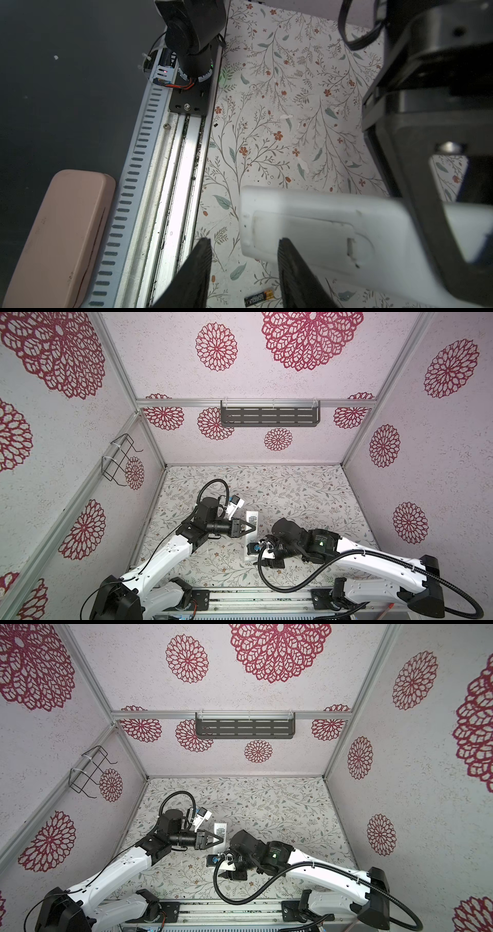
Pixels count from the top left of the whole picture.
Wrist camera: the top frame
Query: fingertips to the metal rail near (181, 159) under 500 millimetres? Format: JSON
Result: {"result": true}
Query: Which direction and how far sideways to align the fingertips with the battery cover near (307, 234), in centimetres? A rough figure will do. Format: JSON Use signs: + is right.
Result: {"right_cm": 4}
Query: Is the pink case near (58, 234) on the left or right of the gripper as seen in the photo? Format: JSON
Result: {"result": "left"}
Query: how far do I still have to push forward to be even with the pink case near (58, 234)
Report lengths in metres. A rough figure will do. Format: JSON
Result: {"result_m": 0.09}
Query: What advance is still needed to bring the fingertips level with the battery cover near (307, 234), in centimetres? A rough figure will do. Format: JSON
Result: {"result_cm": 1}
